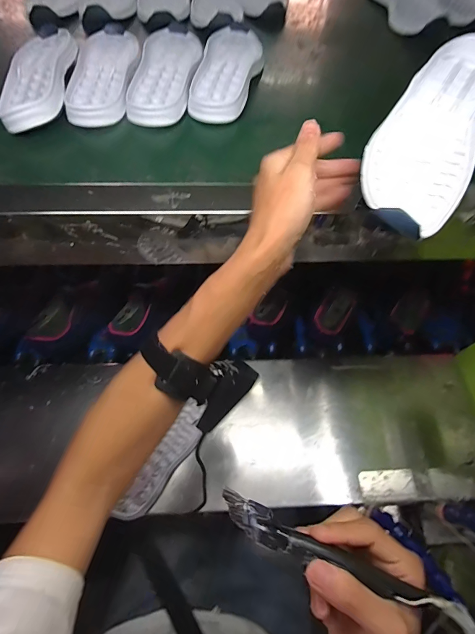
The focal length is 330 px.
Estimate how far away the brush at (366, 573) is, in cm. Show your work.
Edges: (222, 492), (448, 607)
Real size parallel to the image plane ≈ 17.8 cm
Apparent size = sqrt((448 - 222)^2 + (607 - 492)^2) = 254 px
Depth = focal length * real size / apparent size = 330 * 17.8 / 254 = 23.1 cm
